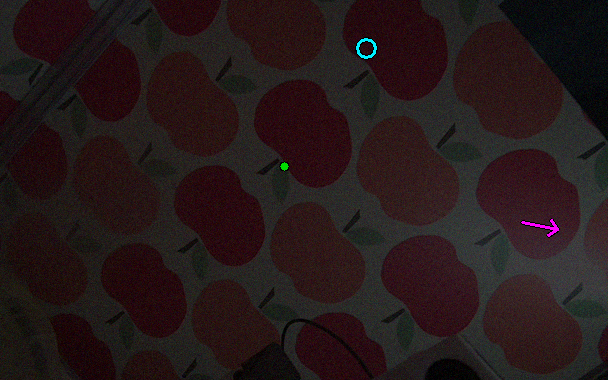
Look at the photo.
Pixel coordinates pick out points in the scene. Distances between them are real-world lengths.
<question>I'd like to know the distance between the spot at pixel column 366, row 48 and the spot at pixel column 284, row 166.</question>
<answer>22.8 cm.</answer>
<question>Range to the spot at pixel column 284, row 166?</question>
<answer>63.4 cm.</answer>
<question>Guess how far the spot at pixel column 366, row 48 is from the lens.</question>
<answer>64.8 cm.</answer>
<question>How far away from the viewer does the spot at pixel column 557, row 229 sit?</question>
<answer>67.7 cm.</answer>
